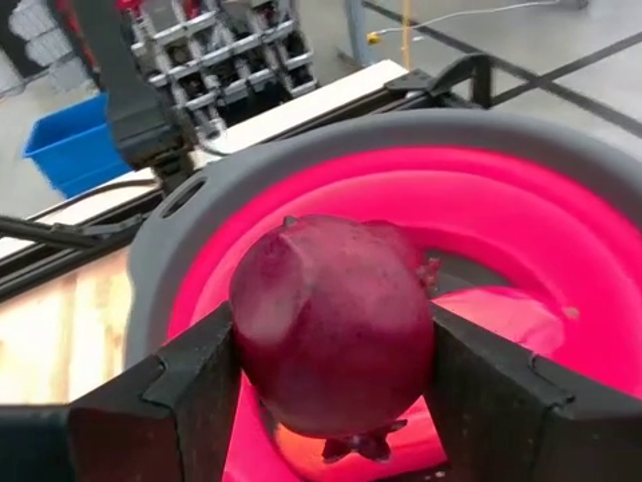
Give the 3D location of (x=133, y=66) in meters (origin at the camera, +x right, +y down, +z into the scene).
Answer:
(-0.208, -0.193, 0.461)

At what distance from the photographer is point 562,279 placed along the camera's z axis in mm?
189

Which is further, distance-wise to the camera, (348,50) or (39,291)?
(348,50)

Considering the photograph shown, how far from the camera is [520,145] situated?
20.1 centimetres

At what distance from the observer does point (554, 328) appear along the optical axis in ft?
0.499

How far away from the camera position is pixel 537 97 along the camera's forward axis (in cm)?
208.1

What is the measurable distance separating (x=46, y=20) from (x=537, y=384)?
284.1 cm

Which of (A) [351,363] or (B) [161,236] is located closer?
(A) [351,363]

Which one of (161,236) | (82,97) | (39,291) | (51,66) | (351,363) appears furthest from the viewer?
(82,97)

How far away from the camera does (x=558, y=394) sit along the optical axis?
0.204 ft

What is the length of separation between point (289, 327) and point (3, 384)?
519 millimetres

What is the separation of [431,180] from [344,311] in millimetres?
163

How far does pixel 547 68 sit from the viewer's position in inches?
87.92

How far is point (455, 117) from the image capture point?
0.704 ft

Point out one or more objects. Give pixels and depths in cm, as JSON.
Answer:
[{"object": "bowl", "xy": [549, 268], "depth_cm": 19.7}, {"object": "dark red ball", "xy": [336, 328], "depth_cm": 8.0}]

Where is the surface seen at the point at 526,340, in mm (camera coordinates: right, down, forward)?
(68, 34, 151)

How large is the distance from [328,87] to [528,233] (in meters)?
0.598

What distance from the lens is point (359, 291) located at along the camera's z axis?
8.2cm
